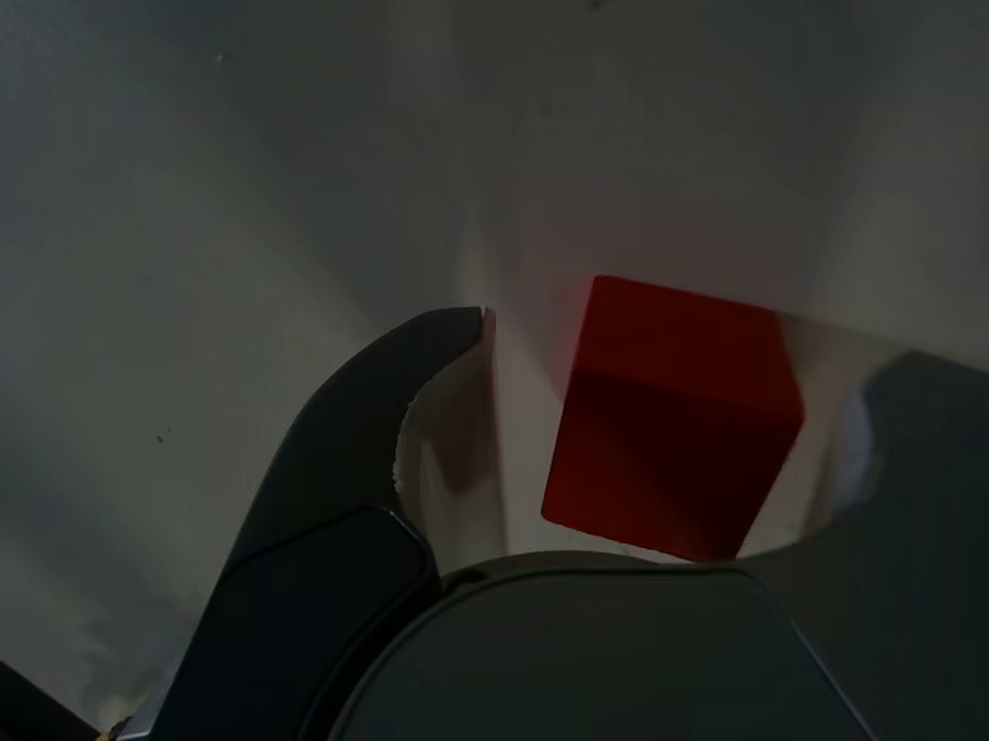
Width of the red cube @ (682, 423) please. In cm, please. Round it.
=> 4
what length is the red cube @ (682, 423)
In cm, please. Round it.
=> 5
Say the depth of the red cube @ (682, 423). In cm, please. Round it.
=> 10
